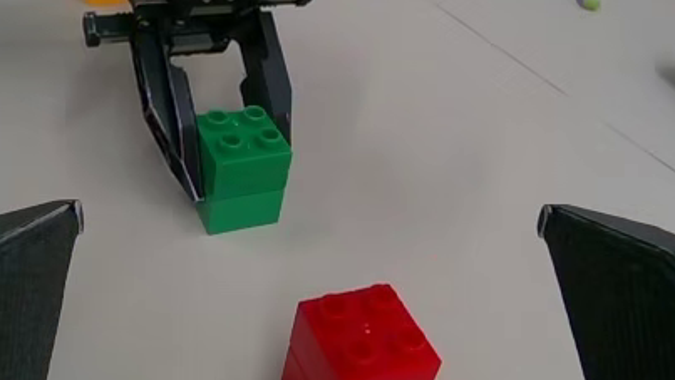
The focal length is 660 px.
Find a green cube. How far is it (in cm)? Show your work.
Location: (243, 148)
Opposite edges: (201, 156), (289, 147)
Span in the image = sqrt((289 - 201)^2 + (156 - 147)^2) = 88 px
Actual span: about 3.4 cm
Depth = focal length * actual span / span in the image = 660 * 3.4 / 88 = 25.5 cm
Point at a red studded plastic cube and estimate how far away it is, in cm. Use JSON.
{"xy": [364, 365], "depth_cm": 17.6}
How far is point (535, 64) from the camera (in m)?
0.44
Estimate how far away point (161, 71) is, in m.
0.27
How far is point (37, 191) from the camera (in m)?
0.28
